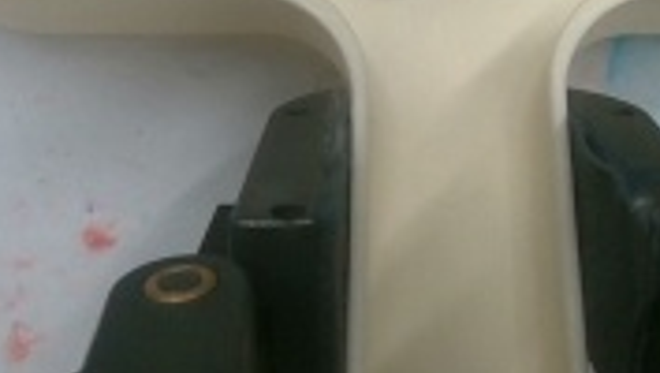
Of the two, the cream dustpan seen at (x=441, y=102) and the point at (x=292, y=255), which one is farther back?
The cream dustpan seen at (x=441, y=102) lies farther out.

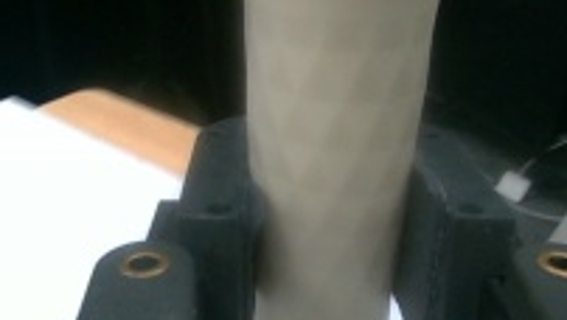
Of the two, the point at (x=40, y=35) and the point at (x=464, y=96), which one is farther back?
The point at (x=464, y=96) lies farther out.

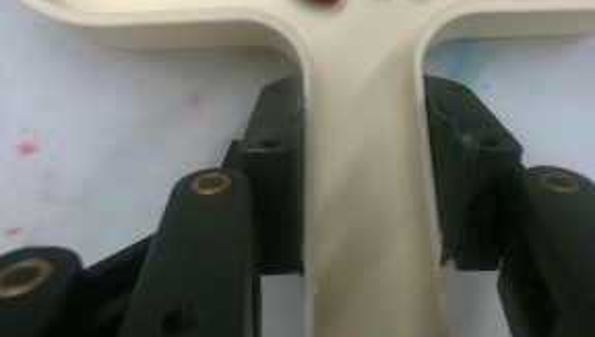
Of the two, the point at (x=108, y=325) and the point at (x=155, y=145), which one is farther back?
The point at (x=155, y=145) lies farther out.

